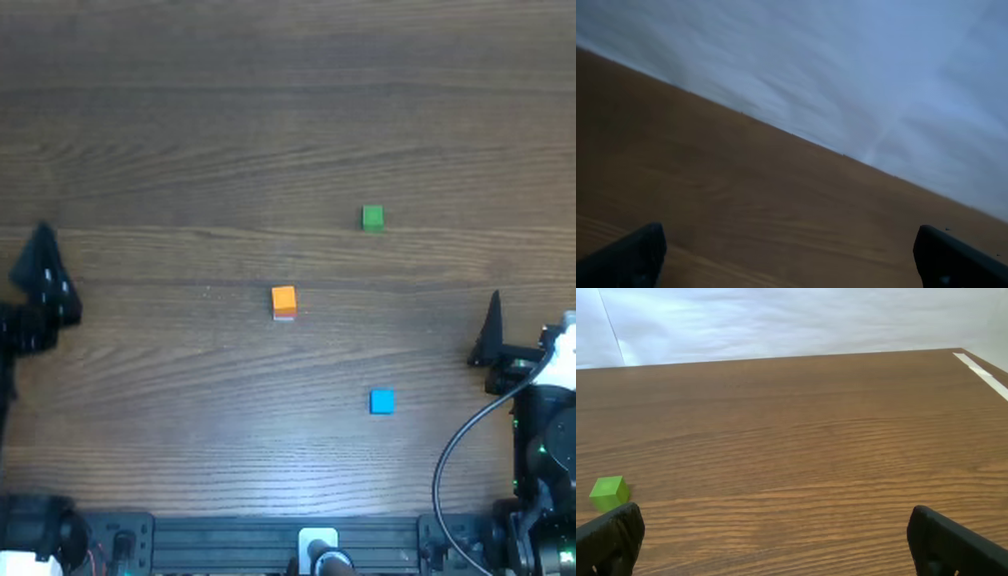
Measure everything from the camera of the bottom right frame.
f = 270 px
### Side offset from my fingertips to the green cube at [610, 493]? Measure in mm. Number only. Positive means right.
-176

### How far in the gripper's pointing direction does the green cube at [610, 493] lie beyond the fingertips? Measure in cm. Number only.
14.7

